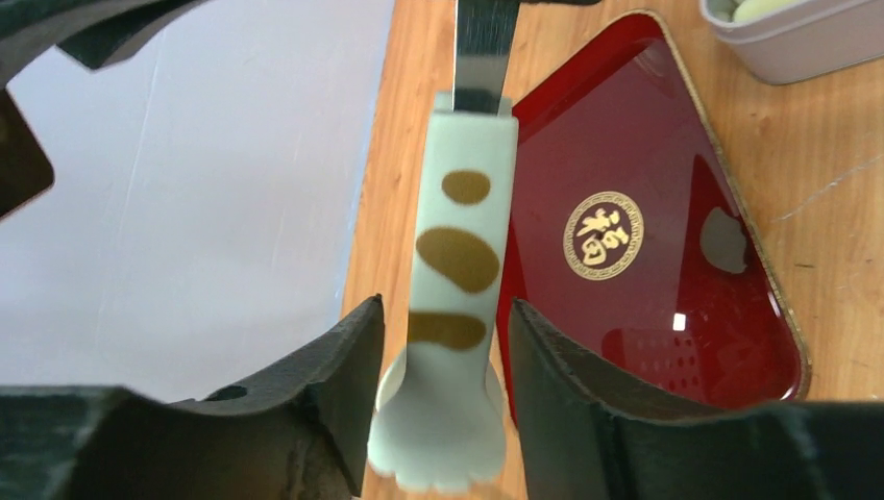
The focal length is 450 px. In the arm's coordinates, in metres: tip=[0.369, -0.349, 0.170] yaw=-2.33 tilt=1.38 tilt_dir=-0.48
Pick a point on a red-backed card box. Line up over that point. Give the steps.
Red-backed card box: at (636, 263)
Spot straight below the gripper: (674, 346)
Offset right in the picture ≈ -0.014 m
Offset up in the picture ≈ 0.048 m
Picture right, in the arm's axes = (cos(yaw), sin(yaw)) = (cos(-2.33), sin(-2.33)) = (-0.688, -0.725)
Picture up, in the arm's axes = (-sin(yaw), cos(yaw)) = (0.725, -0.688)
Move = offset right × picture right + offset up × picture up = -0.014 × (-0.688, -0.725) + 0.048 × (0.725, -0.688) = (0.044, -0.023) m
Goal = tip + move = (0.369, -0.349) + (0.044, -0.023) = (0.413, -0.372) m
Length of the move = √(0.044² + (-0.023)²) = 0.050 m
Lined up before the move (within 0.02 m)? 0.050 ≥ 0.02, so no
